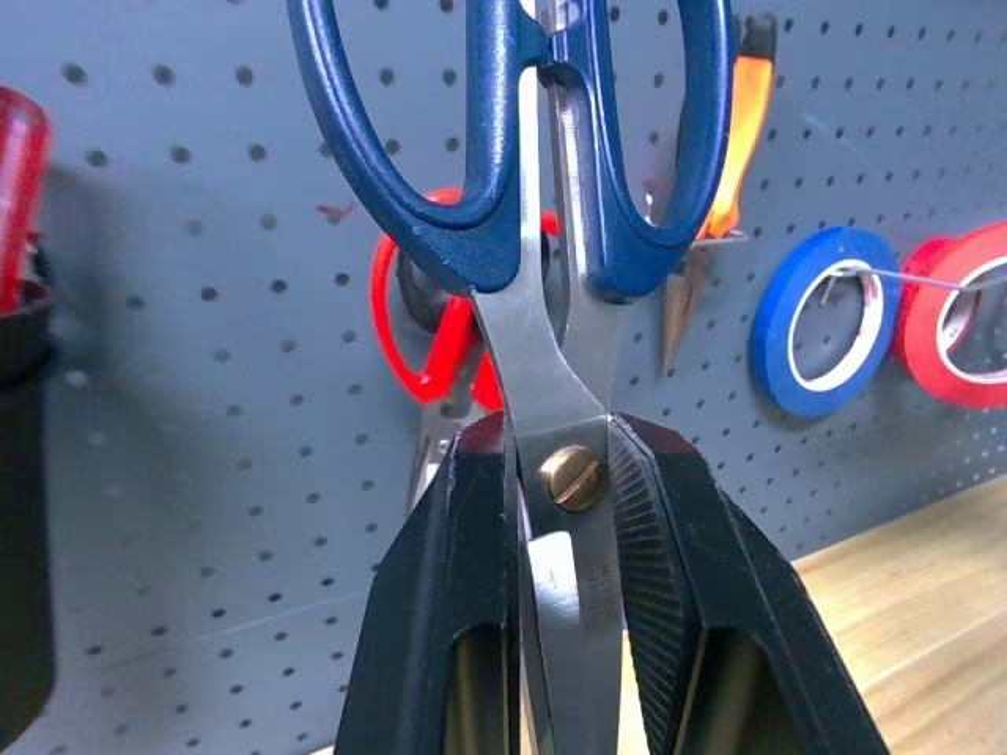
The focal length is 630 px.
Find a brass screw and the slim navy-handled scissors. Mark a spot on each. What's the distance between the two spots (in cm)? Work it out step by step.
Brass screw: at (571, 472), depth ≈ 9.7 cm
Slim navy-handled scissors: at (474, 244), depth ≈ 8.8 cm
Offset in the image plane ≈ 3.7 cm
Depth offset = 9.7 - 8.8 = 0.9 cm
Total distance = √(offset in the image plane² + depth offset²) = √(3.7² + 0.9²) = 3.8 cm
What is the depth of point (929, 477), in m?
0.493
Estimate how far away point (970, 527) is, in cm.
48.5
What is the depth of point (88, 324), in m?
0.210
